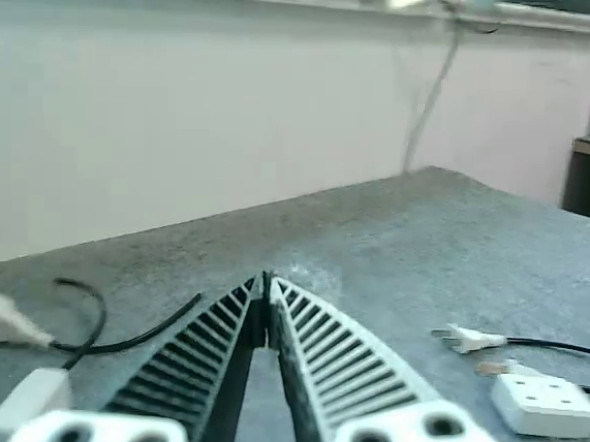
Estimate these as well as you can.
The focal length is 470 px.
- Estimate the real-world distance between the outlet socket @ <546, 403> and the spot at <106, 211>. Report lengths in inches. No need to be exact. Format: JSON
- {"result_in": 16}
- distance from camera to the outlet socket @ <546, 403>? Report lengths in inches. No need to be exact. Format: JSON
- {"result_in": 11}
- Find the difference in distance from the camera, the spot at <158, 179> versus the spot at <284, 342>. Report lengths in inches. No need to be exact. Format: JSON
- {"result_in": 15}
- What's the camera depth reading for the spot at <37, 53>? Report lengths in inches. No need to be exact. Format: JSON
- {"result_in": 15}
